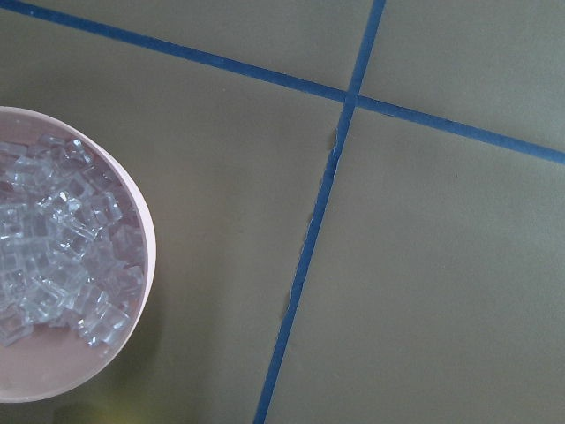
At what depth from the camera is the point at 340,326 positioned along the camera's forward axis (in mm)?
374

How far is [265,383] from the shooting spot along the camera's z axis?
379 millimetres

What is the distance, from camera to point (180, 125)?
36.2 centimetres

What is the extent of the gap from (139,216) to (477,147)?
0.944 ft

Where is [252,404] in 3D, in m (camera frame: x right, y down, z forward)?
(-0.029, 0.180, 0.380)

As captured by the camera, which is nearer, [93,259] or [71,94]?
[93,259]

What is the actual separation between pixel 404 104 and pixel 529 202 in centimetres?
14.2

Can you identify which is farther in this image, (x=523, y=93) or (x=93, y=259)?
(x=523, y=93)

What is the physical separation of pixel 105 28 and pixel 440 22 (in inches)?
11.50

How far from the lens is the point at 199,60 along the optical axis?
35.8 centimetres

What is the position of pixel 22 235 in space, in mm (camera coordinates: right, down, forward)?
(-197, 19, 308)

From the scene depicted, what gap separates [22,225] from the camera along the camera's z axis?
0.308 metres

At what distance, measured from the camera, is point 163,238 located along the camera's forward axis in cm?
37.0

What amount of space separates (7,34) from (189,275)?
266 millimetres

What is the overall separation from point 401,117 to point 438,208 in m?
0.087

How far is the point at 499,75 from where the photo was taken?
1.168ft

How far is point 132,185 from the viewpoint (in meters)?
0.307

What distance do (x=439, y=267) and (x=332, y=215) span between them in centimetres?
10.8

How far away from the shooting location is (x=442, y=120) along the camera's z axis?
1.178 ft

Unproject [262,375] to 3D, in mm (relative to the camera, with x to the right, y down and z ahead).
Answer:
(-19, 153, 378)

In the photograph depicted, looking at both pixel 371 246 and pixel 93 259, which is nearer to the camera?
pixel 93 259
